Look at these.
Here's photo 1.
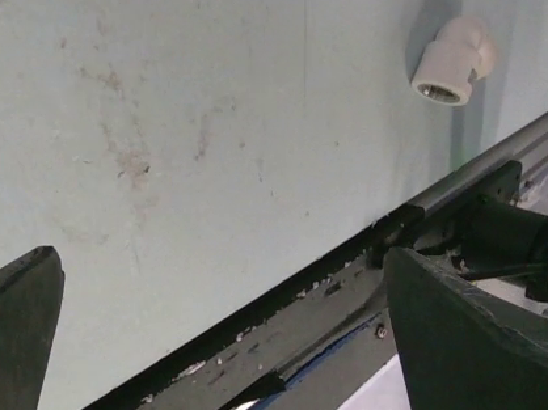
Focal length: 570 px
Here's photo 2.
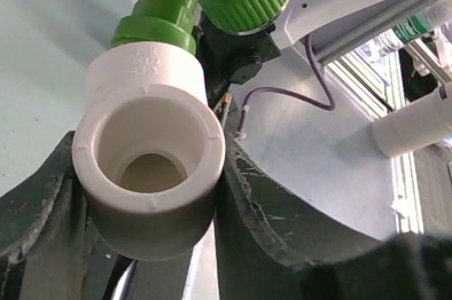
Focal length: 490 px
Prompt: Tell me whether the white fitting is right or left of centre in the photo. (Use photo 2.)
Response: left

